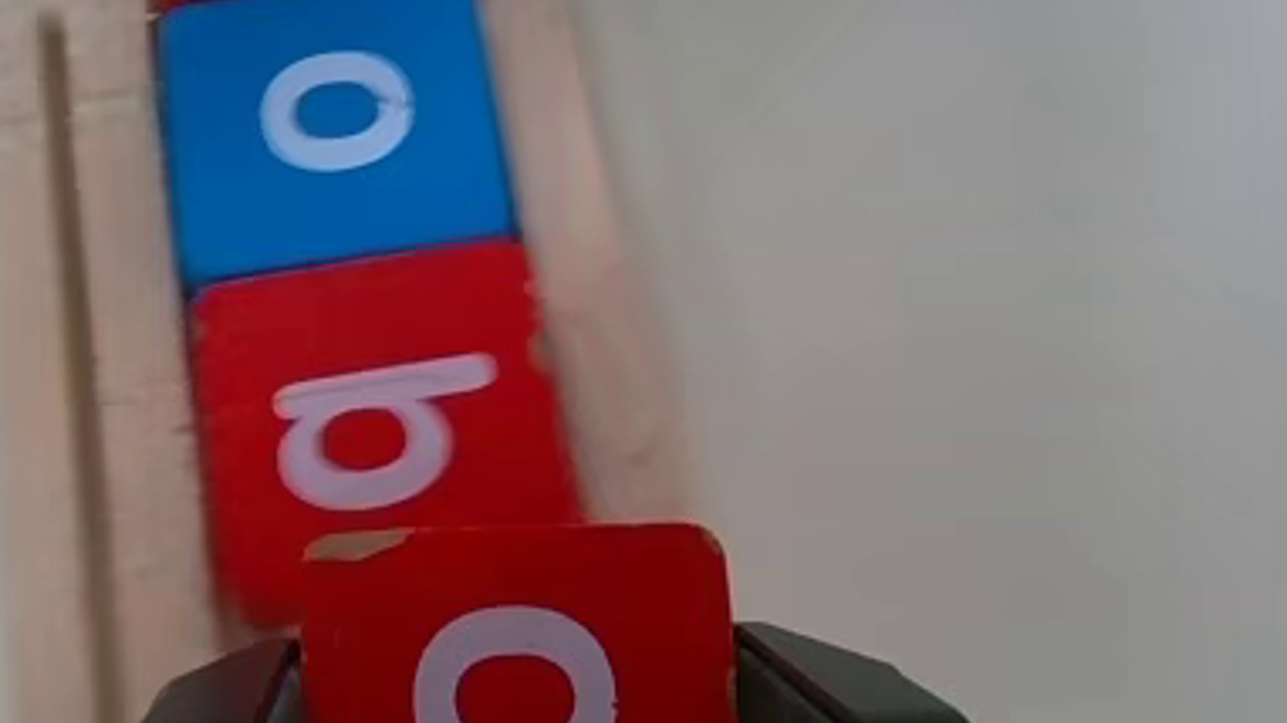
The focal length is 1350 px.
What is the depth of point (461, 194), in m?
0.129
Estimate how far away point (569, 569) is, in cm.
9.8
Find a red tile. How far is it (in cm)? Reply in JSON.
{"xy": [518, 687], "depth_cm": 9.6}
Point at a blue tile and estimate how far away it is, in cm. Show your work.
Position in the image: (329, 126)
Opposite edges: (166, 151), (492, 94)
Apparent span = √((492 - 166)² + (151 - 94)²) = 331 px
Real span ≈ 3.3 cm
Distance = focal length × real span / apparent span = 1350 × 3.3 / 331 = 13.5 cm
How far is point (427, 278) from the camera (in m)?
0.126
